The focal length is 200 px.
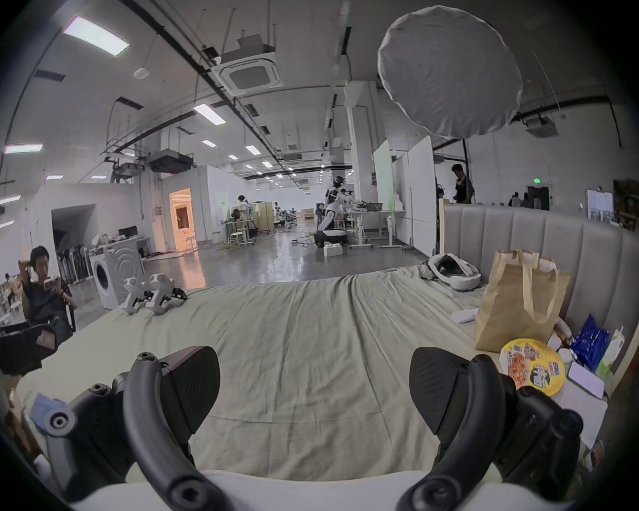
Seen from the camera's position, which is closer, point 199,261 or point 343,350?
point 343,350

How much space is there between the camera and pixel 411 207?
326.1cm

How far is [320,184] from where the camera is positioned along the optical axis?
695.1cm

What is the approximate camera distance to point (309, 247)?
15.105ft

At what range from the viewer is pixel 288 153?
709.8 cm

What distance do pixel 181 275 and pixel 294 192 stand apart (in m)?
4.937

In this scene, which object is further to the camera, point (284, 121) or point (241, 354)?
point (284, 121)

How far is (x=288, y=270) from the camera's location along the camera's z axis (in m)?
3.084

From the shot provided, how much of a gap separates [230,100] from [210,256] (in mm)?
3931

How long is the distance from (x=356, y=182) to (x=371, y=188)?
0.507 m

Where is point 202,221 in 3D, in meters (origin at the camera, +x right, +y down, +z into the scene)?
(-4.163, -1.231, 6.318)

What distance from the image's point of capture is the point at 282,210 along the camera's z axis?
22.997 feet

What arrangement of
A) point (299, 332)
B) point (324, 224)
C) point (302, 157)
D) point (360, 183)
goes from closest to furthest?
1. point (299, 332)
2. point (324, 224)
3. point (360, 183)
4. point (302, 157)

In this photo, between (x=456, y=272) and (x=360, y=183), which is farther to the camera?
(x=360, y=183)

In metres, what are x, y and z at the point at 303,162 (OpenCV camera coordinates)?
(-0.591, -3.509, 7.016)

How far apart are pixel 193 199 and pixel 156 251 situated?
2.332 m

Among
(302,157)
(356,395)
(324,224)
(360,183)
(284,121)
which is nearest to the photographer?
(356,395)

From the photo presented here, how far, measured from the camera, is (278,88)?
4.708 meters

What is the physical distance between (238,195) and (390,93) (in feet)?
23.439

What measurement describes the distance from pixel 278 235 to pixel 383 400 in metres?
6.429

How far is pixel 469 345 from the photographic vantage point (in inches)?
15.80

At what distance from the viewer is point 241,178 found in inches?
274.78

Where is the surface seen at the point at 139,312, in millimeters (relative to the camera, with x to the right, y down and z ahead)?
(-904, 280, 710)
